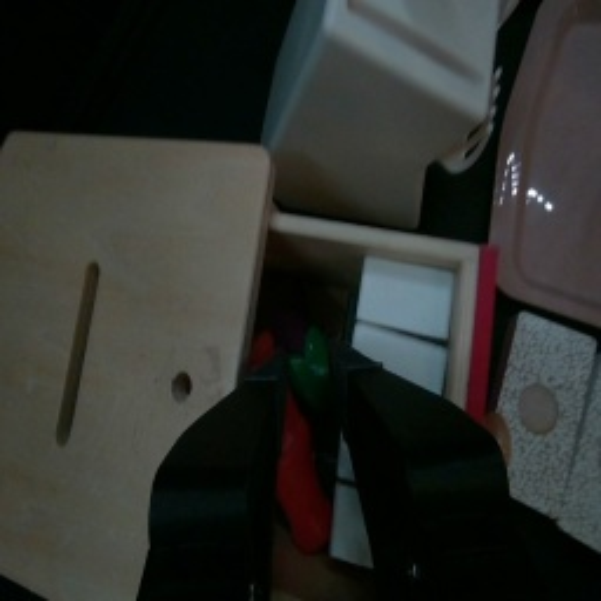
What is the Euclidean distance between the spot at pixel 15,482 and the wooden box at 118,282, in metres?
approx. 0.078 m
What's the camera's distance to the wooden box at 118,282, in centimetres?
approx. 15.8 cm
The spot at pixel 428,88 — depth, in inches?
approx. 5.2 in
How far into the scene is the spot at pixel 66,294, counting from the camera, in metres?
approx. 0.162 m
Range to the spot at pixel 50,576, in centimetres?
approx. 14.8 cm
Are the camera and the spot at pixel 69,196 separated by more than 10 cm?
yep
